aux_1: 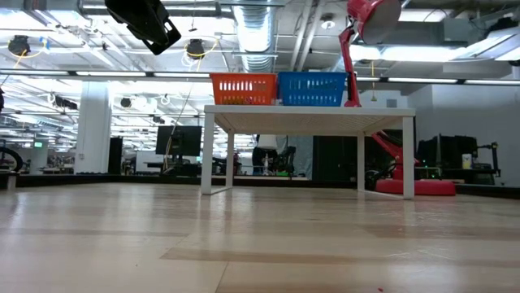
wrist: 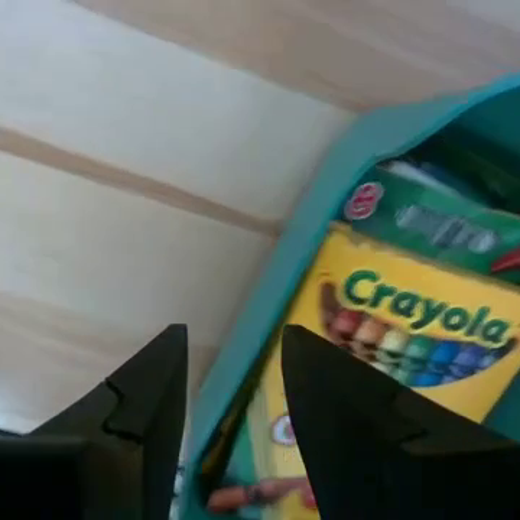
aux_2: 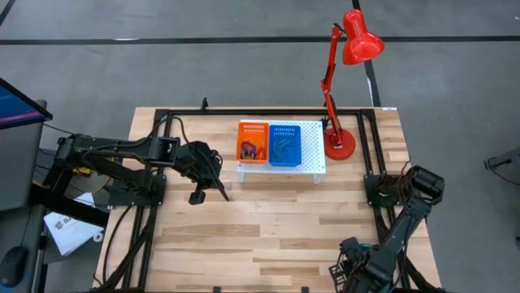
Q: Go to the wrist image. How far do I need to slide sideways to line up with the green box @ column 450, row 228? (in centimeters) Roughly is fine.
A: right: 6
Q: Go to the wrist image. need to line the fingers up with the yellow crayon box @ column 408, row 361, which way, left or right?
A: right
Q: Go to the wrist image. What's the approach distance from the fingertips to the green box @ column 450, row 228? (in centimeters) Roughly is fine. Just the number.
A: 2
